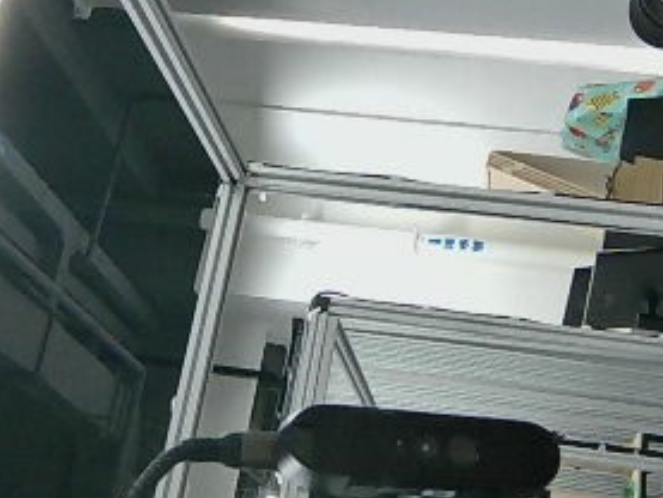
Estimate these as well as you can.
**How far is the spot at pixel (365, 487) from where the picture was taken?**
352 millimetres, roughly.

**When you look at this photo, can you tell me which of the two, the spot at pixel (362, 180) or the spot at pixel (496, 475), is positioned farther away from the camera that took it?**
The spot at pixel (362, 180) lies farther out.

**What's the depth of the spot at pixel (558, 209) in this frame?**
The depth is 1452 millimetres.

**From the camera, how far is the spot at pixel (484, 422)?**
It's 355 millimetres away.

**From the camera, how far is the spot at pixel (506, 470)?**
Roughly 350 millimetres from the viewpoint.

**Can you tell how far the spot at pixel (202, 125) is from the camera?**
Approximately 1328 millimetres.

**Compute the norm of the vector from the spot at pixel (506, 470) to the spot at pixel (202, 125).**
Straight line: 1024 millimetres.

